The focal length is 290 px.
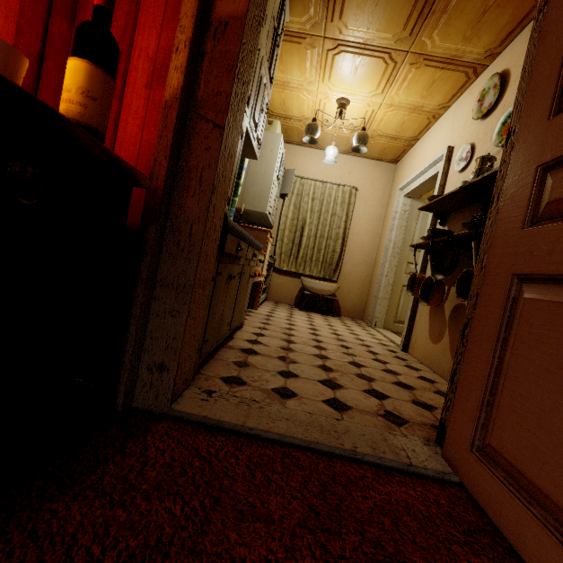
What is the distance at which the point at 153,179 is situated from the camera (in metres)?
1.00

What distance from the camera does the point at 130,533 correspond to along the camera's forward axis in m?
0.62

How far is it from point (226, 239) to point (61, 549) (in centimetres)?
111

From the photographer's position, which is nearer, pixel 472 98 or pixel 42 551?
pixel 42 551

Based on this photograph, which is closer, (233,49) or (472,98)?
(233,49)

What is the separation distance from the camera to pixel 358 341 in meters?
3.26

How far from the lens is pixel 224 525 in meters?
0.69

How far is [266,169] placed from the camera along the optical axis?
4023mm

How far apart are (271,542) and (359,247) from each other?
5024mm

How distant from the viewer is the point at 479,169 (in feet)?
7.19

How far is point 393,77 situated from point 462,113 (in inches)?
32.9

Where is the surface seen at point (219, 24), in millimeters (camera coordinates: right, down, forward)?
(-222, -915, 1018)

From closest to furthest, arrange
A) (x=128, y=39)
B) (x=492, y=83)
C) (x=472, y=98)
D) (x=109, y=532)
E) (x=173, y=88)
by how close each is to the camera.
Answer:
1. (x=109, y=532)
2. (x=173, y=88)
3. (x=128, y=39)
4. (x=492, y=83)
5. (x=472, y=98)

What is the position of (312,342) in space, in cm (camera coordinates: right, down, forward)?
(29, 58, 274)

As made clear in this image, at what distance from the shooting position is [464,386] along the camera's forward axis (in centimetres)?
109

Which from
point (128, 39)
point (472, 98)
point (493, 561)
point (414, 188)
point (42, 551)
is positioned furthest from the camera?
point (414, 188)

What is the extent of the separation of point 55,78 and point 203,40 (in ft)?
1.92

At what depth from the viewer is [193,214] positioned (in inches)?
41.2

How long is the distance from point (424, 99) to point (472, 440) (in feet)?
12.3

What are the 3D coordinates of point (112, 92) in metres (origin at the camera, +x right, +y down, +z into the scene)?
(-0.46, -0.52, 0.78)

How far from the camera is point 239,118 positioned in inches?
46.6

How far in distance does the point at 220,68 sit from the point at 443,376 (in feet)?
8.66

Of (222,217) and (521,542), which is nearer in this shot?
(521,542)
